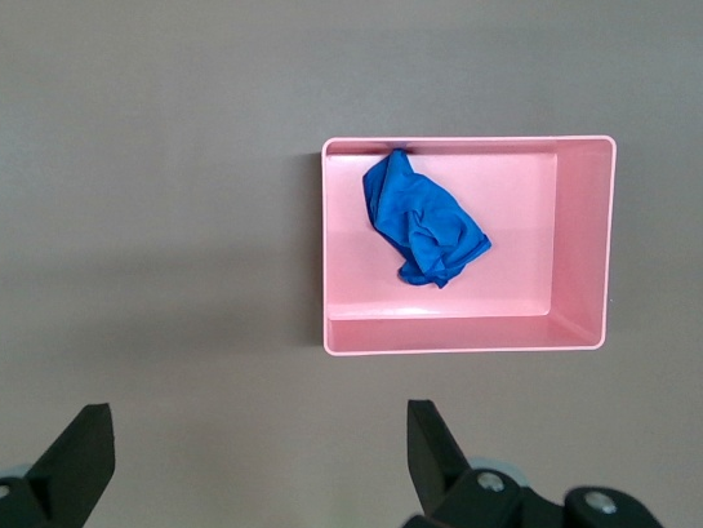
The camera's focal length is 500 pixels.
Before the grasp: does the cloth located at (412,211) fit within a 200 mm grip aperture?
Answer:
Yes.
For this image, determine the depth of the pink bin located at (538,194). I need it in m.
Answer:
0.643 m.
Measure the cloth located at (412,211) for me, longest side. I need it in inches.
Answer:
6.7 in.
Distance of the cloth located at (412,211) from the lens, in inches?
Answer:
23.5 in.
